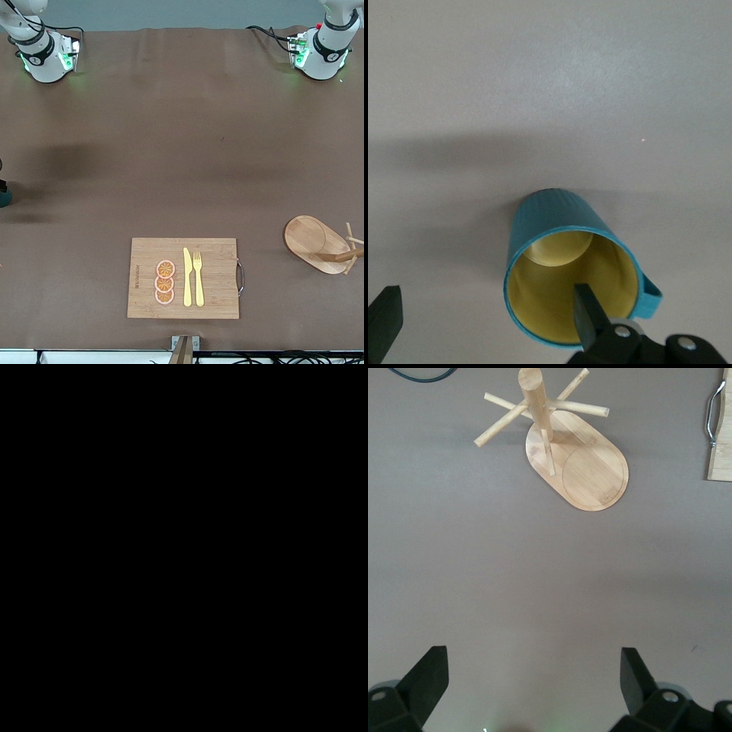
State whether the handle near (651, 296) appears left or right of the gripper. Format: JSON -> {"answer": "right"}
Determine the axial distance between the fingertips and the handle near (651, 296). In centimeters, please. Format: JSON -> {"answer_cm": 1.8}
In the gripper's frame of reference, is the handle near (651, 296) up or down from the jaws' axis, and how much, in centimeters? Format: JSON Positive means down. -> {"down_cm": 1.5}
